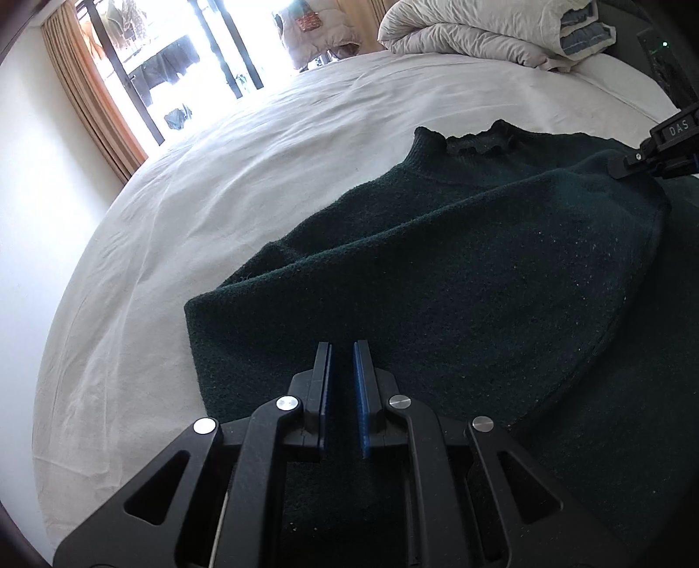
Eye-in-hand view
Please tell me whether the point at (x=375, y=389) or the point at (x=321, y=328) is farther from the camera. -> The point at (x=321, y=328)
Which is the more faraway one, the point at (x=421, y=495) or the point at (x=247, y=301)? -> The point at (x=247, y=301)
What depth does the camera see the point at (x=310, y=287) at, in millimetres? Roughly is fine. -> Around 125 mm
